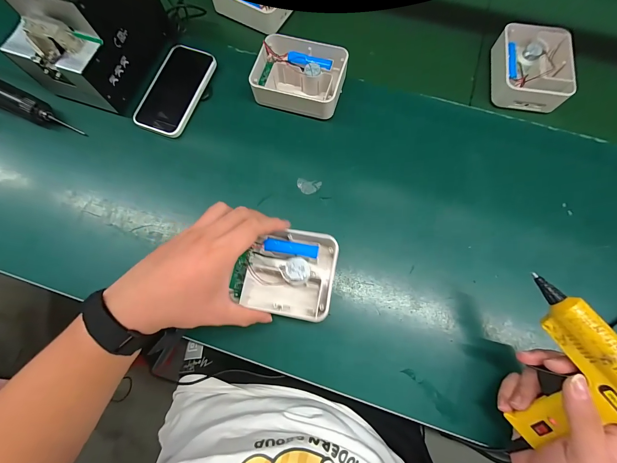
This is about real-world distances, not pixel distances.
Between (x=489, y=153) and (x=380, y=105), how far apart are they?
17.6 centimetres

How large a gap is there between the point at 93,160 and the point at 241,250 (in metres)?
0.313

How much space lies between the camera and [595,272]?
1.173 ft

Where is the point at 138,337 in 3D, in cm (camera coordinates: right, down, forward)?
(-15.5, 9.6, 25.3)

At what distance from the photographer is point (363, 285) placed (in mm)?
359

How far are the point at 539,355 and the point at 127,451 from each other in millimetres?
1275

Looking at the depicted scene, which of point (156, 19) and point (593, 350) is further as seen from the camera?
point (156, 19)

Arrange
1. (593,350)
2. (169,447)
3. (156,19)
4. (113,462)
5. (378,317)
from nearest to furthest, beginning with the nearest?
(593,350)
(378,317)
(169,447)
(156,19)
(113,462)

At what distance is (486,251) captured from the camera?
365 millimetres

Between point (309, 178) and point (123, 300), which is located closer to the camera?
point (123, 300)

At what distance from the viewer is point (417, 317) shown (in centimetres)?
34.6

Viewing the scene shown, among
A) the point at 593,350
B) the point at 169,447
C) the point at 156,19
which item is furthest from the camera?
the point at 156,19

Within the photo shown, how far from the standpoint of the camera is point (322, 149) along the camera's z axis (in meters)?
0.411

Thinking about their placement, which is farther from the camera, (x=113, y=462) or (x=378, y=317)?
(x=113, y=462)

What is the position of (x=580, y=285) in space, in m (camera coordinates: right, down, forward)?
(0.346, 0.068, 0.353)

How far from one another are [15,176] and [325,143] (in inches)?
17.87

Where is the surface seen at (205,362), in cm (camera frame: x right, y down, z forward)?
(-16.6, 21.1, 44.8)

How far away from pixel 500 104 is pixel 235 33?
453mm

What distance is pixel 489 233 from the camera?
0.371 m

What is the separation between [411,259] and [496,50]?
1.264 ft

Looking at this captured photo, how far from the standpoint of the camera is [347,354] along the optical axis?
1.156 ft

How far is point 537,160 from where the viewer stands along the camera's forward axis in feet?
1.327

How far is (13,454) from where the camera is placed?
246mm
